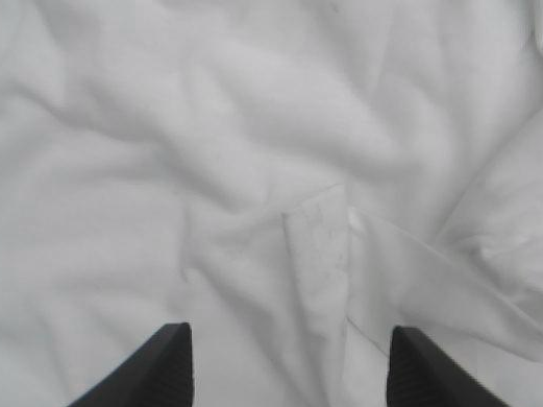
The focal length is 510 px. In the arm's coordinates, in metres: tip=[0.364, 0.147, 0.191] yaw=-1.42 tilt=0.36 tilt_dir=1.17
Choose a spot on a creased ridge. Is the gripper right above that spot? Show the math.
Creased ridge: at (317, 240)
Going straight down, the gripper lands at: (358, 266)
Offset right in the picture ~ -0.018 m
Offset up in the picture ~ 0.009 m
Picture right, in the arm's axes = (cos(yaw), sin(yaw)) = (cos(-1.42), sin(-1.42)) = (0.150, -0.989)
Picture up, in the arm's axes = (-sin(yaw), cos(yaw)) = (0.989, 0.150)
Move = offset right * picture right + offset up * picture up = -0.018 * (0.150, -0.989) + 0.009 * (0.989, 0.150) = (0.006, 0.019) m
Goal = tip + move = (0.364, 0.147) + (0.006, 0.019) = (0.370, 0.166) m
Distance to move = sqrt(0.006**2 + 0.019**2) = 0.01992 m
Lined up (within 0.02 m)? 0.01992 < 0.02, so yes
